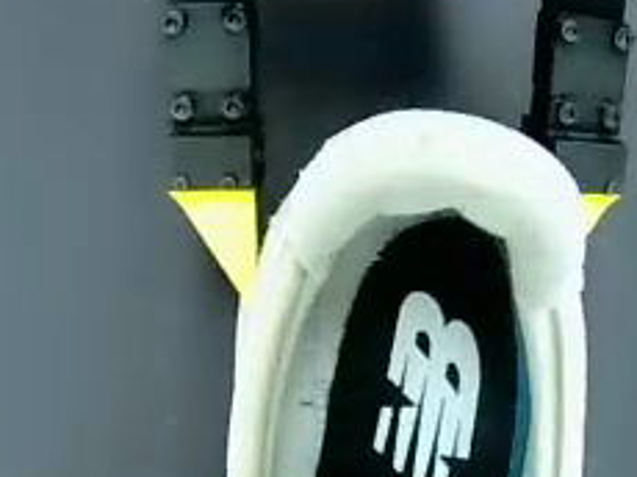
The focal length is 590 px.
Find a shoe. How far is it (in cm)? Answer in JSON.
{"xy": [408, 348], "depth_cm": 15.2}
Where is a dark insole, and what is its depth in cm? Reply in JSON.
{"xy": [427, 411], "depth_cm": 15.1}
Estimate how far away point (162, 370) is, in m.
0.195
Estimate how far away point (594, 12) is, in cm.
11.4
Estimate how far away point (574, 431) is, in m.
0.106
